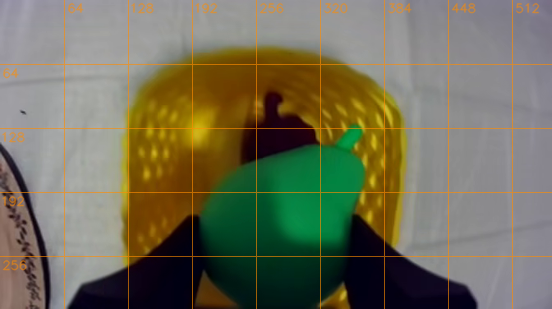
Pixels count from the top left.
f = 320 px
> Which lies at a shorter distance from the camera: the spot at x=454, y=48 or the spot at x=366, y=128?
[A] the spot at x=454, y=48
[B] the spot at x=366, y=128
B
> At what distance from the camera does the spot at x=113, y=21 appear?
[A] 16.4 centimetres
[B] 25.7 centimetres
B
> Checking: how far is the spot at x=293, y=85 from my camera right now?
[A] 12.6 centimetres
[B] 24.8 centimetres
B
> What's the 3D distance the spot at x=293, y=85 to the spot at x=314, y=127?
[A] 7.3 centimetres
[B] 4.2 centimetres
B
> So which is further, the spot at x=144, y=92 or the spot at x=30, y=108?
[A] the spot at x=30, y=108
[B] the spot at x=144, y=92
A
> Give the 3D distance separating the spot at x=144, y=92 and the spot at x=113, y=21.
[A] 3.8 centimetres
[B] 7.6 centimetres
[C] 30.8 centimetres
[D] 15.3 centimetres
D
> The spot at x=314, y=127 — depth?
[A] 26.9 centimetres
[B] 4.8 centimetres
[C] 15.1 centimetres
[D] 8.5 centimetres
A
